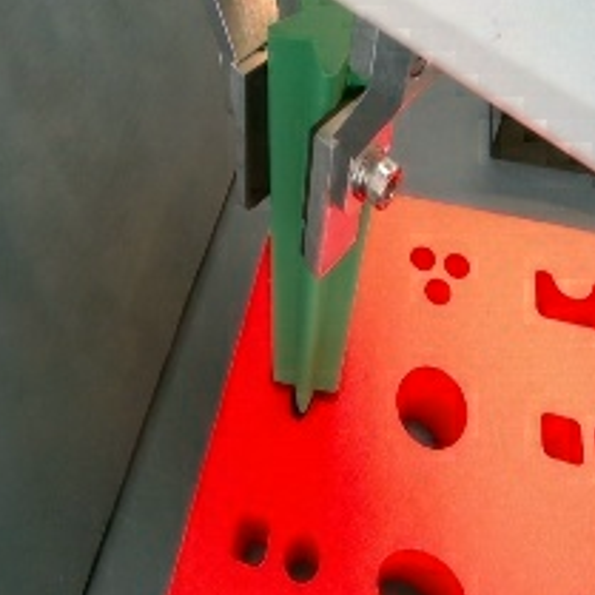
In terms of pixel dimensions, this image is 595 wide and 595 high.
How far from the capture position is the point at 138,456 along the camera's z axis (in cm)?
27.6

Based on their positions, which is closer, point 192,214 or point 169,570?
point 169,570

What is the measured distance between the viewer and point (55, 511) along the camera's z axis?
0.233 m

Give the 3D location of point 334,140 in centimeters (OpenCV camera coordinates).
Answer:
(0.9, -2.8, 10.8)

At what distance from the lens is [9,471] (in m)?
0.220

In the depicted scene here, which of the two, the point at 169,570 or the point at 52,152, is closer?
the point at 169,570

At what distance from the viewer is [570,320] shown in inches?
10.80

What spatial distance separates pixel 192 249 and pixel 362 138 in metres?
0.244

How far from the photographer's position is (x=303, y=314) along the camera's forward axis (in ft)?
0.571

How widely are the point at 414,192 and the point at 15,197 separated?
0.956ft

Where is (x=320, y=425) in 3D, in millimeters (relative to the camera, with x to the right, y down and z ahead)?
(11, 50, 232)

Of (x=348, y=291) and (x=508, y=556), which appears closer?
(x=348, y=291)

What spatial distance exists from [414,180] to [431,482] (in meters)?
0.219

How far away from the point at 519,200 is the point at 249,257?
0.720 ft

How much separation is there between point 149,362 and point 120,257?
56 millimetres

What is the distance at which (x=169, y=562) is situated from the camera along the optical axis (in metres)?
0.248

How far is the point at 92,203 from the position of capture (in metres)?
0.280

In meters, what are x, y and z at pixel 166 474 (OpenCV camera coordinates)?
(-0.082, 0.083, 0.271)

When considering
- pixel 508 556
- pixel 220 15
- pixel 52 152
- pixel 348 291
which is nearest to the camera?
pixel 220 15

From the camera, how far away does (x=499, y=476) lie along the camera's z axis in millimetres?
219

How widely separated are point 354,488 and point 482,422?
0.233 feet

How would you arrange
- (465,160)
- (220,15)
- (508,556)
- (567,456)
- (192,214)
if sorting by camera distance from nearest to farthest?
(220,15) < (508,556) < (567,456) < (192,214) < (465,160)

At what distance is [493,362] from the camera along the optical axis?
247 millimetres
